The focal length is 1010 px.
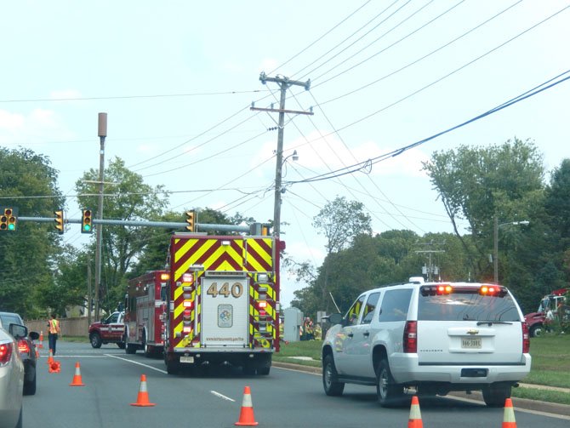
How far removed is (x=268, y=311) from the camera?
24453 mm

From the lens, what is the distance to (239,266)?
24.4 meters

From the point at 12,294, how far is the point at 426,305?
219 feet

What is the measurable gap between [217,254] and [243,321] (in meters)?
1.71

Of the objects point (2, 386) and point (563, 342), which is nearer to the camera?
point (2, 386)

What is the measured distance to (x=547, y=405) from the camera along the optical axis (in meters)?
15.3

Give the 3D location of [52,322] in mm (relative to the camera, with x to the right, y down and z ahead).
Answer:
(-8670, 4057, 37812)

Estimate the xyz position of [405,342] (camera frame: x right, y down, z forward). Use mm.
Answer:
(1793, 1914, 15117)

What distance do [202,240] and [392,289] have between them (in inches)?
342

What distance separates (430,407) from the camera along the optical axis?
16359mm

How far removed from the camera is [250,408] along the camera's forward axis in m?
13.2

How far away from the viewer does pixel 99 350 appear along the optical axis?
4625cm

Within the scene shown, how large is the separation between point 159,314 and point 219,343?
9.88 metres

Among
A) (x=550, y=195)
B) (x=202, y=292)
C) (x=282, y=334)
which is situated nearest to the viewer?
(x=202, y=292)

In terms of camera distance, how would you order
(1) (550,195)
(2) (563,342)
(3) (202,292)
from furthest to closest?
(1) (550,195), (2) (563,342), (3) (202,292)

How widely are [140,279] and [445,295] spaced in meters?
23.6

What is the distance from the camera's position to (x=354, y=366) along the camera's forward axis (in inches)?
679

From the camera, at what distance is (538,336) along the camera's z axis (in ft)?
172

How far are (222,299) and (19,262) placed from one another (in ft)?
187

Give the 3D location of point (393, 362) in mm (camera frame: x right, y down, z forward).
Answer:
(1643, 2256, 15375)

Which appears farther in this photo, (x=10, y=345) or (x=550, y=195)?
(x=550, y=195)

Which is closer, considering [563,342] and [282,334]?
[563,342]

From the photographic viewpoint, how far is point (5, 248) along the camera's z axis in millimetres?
77688
